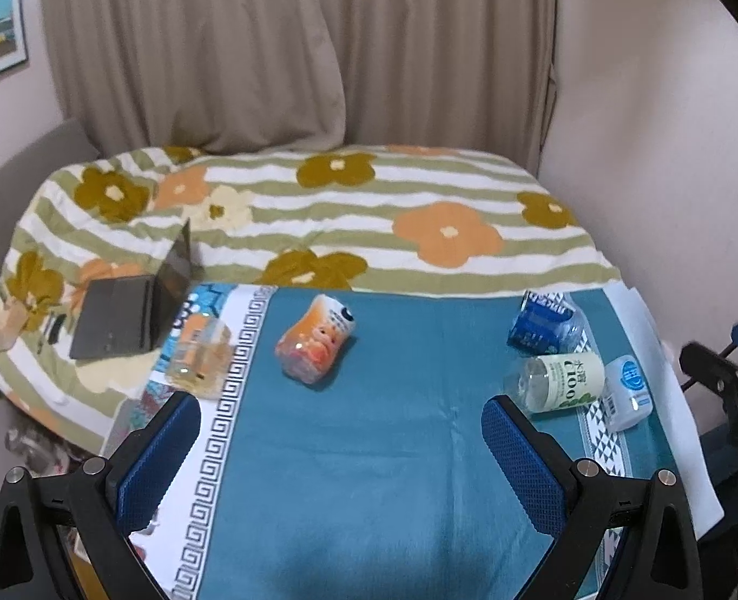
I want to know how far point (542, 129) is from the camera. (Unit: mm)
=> 1185 mm
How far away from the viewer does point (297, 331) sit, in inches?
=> 13.1 in
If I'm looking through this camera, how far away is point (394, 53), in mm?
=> 1055 mm
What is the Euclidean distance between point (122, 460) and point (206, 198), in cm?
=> 109.4 cm
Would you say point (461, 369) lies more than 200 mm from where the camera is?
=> yes
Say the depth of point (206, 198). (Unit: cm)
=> 97.2 cm
